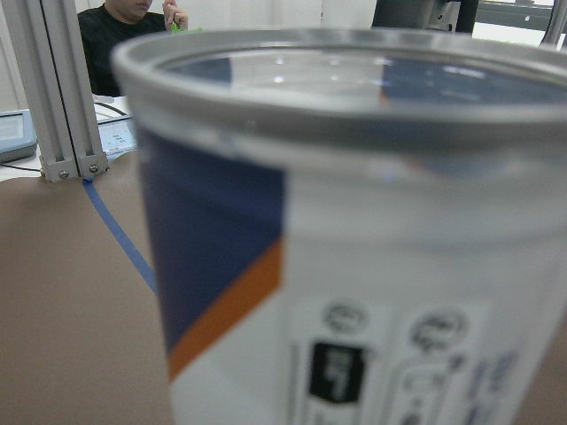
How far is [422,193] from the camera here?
112 mm

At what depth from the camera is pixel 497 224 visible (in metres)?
0.13

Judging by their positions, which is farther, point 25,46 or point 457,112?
point 25,46

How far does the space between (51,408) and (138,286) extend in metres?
0.11

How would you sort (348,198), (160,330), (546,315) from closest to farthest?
(348,198), (546,315), (160,330)

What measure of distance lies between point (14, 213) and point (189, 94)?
14.91 inches

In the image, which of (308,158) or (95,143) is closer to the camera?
(308,158)

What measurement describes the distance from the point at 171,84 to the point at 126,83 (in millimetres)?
41

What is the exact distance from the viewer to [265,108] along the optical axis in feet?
0.39

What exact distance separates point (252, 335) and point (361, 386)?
0.107 ft

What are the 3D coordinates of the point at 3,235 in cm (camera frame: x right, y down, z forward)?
(-26.0, 2.0, 38.0)

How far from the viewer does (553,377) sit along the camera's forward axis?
0.27 meters

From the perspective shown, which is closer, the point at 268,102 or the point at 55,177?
the point at 268,102

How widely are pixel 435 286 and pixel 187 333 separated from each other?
7.6 cm

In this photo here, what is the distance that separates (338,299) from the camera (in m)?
0.11

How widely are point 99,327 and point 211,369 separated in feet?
0.66

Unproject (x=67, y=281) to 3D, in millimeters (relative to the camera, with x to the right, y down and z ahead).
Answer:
(-174, 54, 331)

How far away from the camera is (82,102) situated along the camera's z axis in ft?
1.47

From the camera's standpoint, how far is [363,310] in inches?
4.25

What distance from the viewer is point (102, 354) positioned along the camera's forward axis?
0.889ft

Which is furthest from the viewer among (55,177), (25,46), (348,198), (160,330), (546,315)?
(55,177)

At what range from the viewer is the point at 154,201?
0.14 metres

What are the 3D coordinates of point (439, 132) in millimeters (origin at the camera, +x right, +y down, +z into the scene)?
(48, -25, 126)
